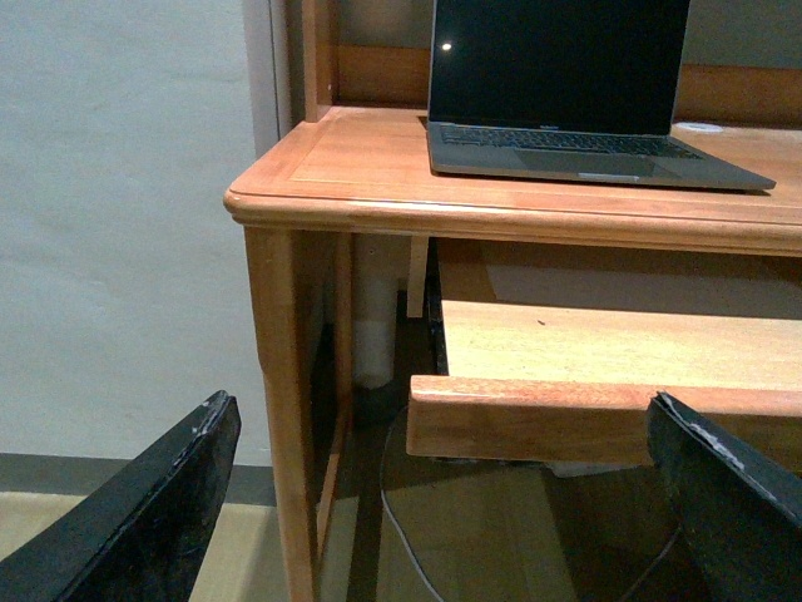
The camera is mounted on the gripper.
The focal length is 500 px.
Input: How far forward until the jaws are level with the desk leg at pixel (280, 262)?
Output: 28.7 centimeters.
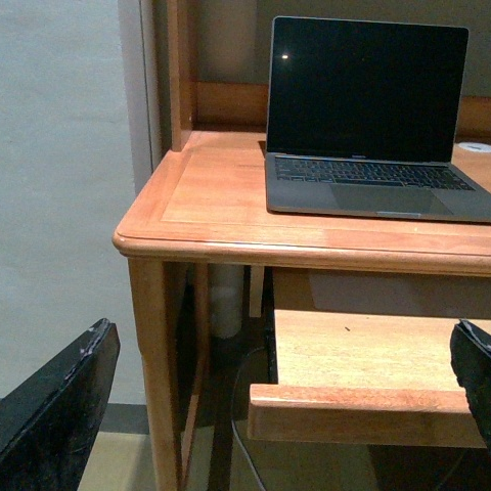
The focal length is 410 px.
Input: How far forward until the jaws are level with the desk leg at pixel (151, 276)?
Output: 28.2 centimeters.
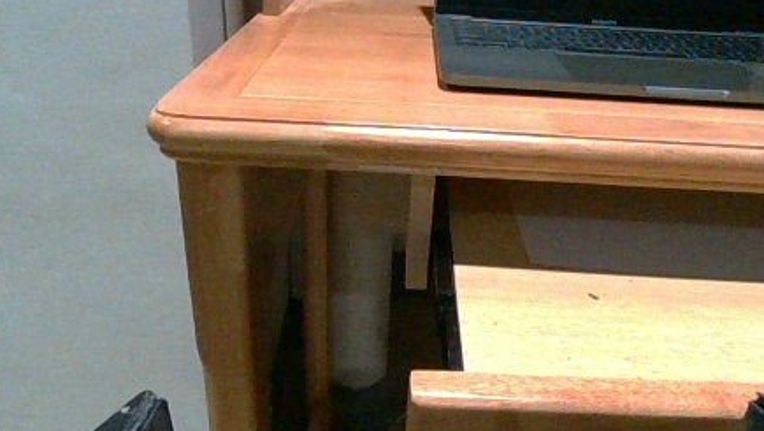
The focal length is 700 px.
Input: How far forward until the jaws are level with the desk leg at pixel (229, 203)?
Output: 28.9 centimeters.
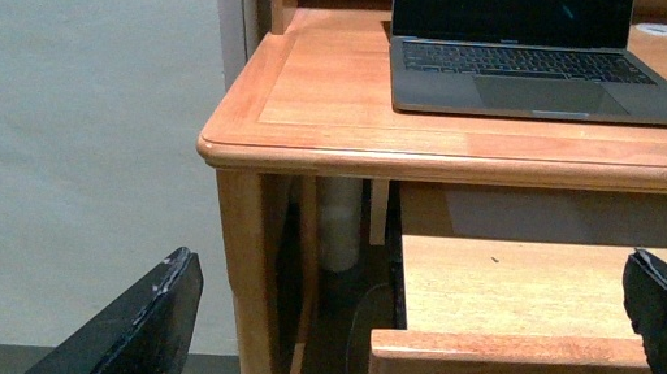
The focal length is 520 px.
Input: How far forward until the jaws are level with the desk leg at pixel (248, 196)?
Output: 28.2 centimeters.
